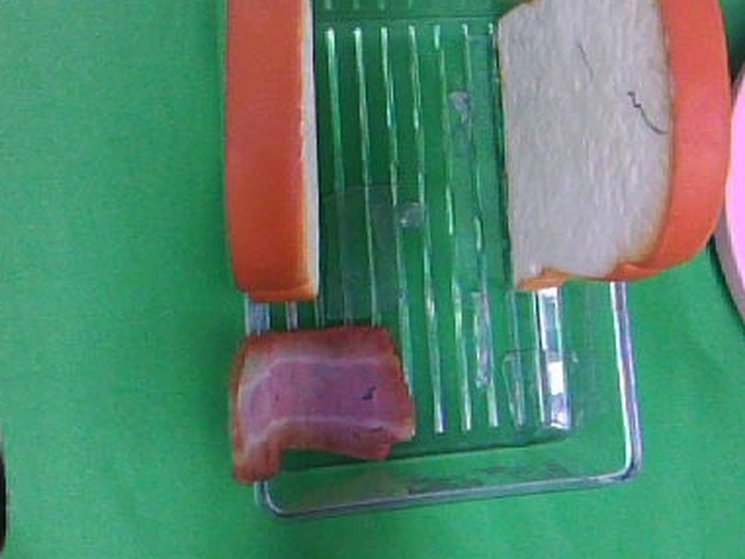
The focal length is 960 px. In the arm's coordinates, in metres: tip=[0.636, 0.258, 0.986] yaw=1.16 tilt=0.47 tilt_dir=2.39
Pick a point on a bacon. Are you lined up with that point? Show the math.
Bacon: pixel (311, 389)
Where the gripper would land: (264, 327)
Offset right in the image ≈ 0.019 m
Offset up in the image ≈ -0.022 m
Image right, in the arm's axes = (cos(yaw), sin(yaw)) = (cos(1.16), sin(1.16)) = (0.399, 0.917)
Image up, in the arm's axes = (-sin(yaw), cos(yaw)) = (-0.917, 0.399)
Move = offset right × image right + offset up × image up = 0.019 × (0.399, 0.917) + (-0.022) × (-0.917, 0.399) = (0.028, 0.009) m
Goal = tip + move = (0.636, 0.258) + (0.028, 0.009) = (0.664, 0.267) m
Distance to move = √(0.028² + 0.009²) = 0.029 m
Lined up (within 0.02 m)? 0.029 ≥ 0.02, so no
